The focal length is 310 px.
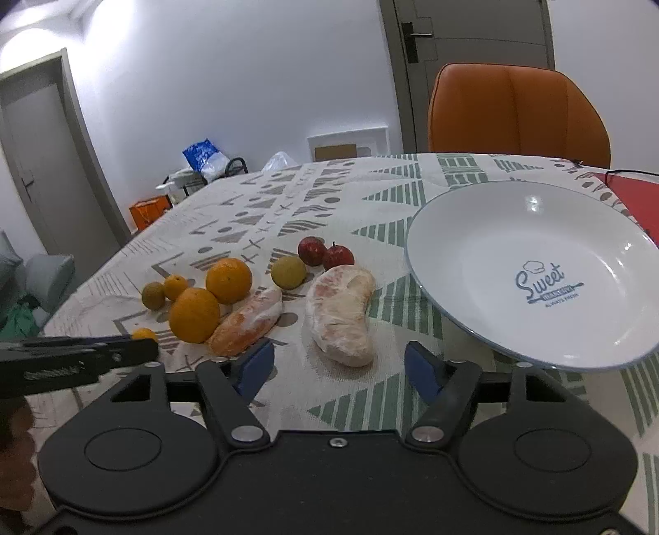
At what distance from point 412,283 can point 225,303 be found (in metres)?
0.147

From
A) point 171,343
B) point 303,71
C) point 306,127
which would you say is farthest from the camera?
point 306,127

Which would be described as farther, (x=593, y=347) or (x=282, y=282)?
(x=282, y=282)

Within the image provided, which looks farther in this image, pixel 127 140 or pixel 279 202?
pixel 127 140

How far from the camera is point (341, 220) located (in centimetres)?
30.7

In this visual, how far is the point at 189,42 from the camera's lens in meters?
1.376

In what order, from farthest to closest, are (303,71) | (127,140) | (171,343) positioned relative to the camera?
(127,140), (303,71), (171,343)

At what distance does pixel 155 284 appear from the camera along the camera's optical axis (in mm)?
260

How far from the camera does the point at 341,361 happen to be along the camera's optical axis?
0.569 ft

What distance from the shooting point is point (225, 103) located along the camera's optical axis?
162.8 cm

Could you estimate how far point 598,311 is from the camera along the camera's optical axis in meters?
0.152

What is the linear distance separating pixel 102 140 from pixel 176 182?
3.527 feet

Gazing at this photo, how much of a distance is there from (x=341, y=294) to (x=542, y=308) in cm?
13.8

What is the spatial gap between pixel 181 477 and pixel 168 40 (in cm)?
235.0

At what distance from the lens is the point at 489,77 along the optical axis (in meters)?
0.555

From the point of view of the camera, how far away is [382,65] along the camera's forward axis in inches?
52.04

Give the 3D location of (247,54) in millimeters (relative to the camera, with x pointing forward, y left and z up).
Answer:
(1406, 528, 1273)

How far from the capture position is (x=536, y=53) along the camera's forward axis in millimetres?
1019

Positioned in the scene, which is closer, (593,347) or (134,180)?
(593,347)

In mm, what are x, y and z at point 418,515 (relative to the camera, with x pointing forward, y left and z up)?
(35, -12, -38)

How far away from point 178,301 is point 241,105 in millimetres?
1826

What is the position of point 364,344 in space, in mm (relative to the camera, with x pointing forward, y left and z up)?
(175, -15, -42)

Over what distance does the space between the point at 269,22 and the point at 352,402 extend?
1.876 m
